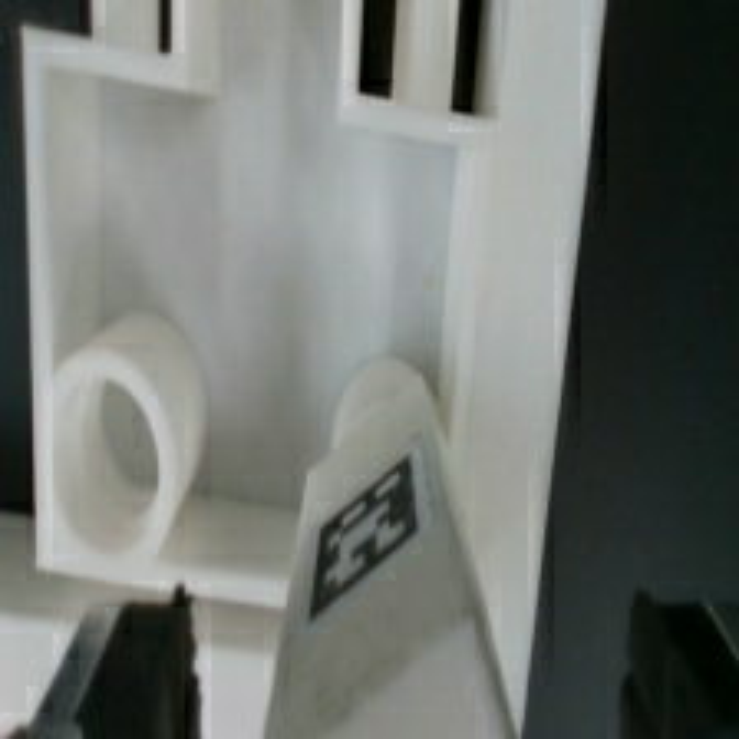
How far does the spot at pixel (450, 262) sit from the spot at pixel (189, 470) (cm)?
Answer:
7.7 centimeters.
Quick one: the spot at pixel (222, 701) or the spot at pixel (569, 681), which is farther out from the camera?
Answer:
The spot at pixel (569, 681).
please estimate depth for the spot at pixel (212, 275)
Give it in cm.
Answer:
14.3 centimeters.
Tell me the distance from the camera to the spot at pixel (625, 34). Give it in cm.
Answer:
13.8 centimeters.
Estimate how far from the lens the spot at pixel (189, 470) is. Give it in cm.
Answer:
13.8 centimeters.
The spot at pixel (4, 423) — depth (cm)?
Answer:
14.9 centimeters.
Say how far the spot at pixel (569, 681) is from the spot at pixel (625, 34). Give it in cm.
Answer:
10.9 centimeters.
